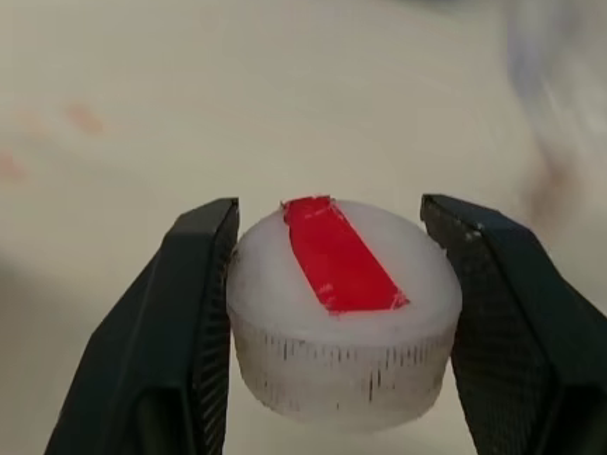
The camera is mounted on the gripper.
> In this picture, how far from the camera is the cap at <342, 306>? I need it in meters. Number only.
0.073
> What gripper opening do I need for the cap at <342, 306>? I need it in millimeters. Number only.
32
